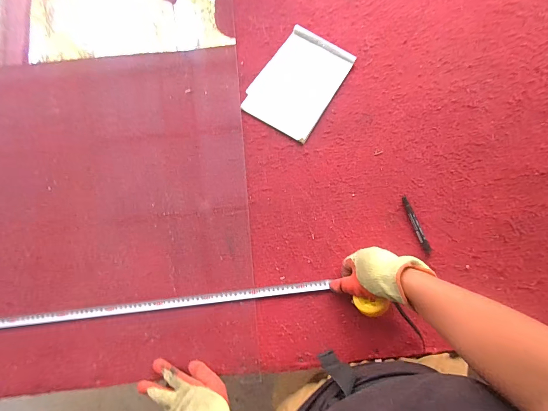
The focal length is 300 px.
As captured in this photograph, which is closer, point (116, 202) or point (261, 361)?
point (261, 361)

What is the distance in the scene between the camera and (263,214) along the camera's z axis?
2.192 feet

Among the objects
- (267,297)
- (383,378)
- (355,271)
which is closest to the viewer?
(383,378)

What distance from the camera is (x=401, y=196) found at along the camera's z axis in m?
0.66

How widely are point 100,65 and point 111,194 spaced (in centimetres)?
36.5

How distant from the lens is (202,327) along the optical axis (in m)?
0.63

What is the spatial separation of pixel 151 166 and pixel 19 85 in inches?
16.62

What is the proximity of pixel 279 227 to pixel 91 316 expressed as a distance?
1.399ft

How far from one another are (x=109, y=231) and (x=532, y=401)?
748 mm

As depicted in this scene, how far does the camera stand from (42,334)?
24.71 inches

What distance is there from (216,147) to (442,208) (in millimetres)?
534

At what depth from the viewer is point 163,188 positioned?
69.1cm

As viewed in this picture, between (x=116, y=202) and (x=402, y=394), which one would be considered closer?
(x=402, y=394)

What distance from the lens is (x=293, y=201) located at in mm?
673

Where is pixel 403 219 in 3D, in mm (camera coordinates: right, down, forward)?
(286, 31, 647)

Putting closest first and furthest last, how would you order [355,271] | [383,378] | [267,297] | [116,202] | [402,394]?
[402,394]
[383,378]
[355,271]
[267,297]
[116,202]

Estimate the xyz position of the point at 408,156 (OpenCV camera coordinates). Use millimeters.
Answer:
(315, -115, 687)

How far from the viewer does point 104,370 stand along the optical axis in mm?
609

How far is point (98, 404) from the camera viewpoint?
55.08 inches

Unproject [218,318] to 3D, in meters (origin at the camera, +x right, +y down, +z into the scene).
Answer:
(-0.114, 0.235, 0.629)

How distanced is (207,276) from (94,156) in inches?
15.30

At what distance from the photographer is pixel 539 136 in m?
0.69

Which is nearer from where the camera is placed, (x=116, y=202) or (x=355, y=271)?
(x=355, y=271)
